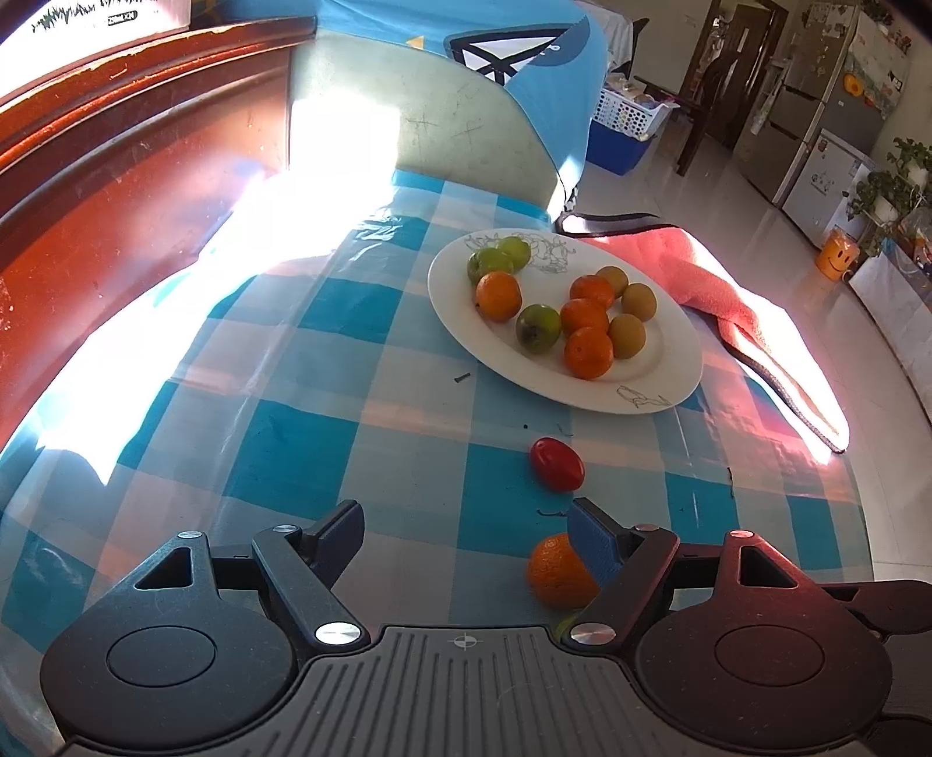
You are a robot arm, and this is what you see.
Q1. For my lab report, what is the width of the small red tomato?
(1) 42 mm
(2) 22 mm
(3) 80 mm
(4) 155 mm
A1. (2) 22 mm

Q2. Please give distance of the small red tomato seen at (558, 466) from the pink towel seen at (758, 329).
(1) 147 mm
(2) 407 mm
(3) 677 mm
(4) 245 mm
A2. (4) 245 mm

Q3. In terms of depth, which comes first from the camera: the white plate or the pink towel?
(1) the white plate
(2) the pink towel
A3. (1) the white plate

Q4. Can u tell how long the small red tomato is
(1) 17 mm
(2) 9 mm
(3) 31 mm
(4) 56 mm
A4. (3) 31 mm

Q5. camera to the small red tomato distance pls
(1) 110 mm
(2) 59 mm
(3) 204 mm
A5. (3) 204 mm

